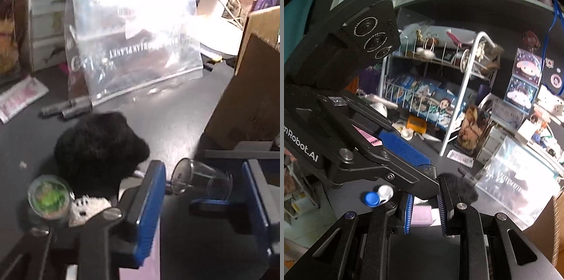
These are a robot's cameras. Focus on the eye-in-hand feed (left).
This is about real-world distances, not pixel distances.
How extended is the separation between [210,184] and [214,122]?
216 millimetres

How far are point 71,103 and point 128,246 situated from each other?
0.28m

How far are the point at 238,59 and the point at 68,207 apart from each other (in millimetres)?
242

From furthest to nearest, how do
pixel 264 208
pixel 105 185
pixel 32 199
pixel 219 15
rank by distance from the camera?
pixel 219 15 → pixel 105 185 → pixel 32 199 → pixel 264 208

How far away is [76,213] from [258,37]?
23.6cm

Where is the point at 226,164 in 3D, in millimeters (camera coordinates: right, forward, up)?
(45, 126, -14)

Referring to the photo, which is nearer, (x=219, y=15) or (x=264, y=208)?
(x=264, y=208)

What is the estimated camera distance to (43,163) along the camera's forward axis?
284 millimetres

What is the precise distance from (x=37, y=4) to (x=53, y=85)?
12.2 centimetres

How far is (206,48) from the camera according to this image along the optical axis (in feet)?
1.56

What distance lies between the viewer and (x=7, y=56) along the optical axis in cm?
31.9

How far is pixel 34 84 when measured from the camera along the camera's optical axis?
348 mm

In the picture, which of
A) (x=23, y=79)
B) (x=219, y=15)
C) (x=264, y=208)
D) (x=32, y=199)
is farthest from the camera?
(x=219, y=15)

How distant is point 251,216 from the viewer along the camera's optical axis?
0.09 metres

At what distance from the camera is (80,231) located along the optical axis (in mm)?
86

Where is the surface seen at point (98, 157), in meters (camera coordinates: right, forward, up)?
(-0.042, 0.249, -0.018)

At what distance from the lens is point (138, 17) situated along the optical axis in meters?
0.33

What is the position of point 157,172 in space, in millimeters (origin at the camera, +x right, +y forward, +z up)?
(8, 115, -15)

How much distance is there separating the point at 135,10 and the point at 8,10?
185 mm

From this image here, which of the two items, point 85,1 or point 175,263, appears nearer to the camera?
point 175,263

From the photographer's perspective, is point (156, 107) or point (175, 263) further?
point (156, 107)

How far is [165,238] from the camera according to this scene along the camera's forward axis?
0.834 ft

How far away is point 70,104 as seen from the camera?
0.34 meters
